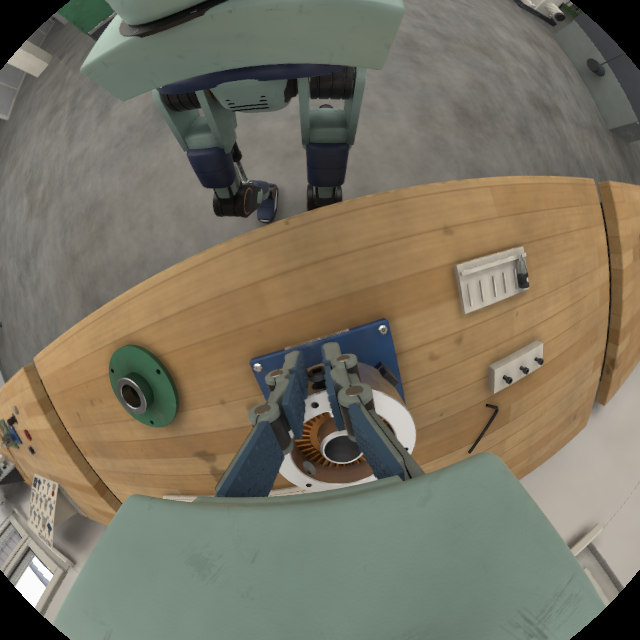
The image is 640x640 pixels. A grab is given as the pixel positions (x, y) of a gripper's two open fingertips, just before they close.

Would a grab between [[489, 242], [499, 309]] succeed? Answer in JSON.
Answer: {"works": true}

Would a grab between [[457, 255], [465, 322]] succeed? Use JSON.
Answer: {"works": false, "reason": "off_balance"}

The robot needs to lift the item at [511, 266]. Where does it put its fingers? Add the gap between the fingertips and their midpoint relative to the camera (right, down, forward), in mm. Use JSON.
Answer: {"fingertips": [[488, 245], [498, 307]], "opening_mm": 82, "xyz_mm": [222, -54, 253]}

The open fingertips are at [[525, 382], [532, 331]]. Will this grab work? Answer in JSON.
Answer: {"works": true}

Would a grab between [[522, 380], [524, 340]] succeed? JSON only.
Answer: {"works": true}

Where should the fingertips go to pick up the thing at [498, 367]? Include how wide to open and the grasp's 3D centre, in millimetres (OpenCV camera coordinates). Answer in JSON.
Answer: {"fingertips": [[516, 343], [517, 385]], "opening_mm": 77, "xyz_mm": [294, 68, 277]}

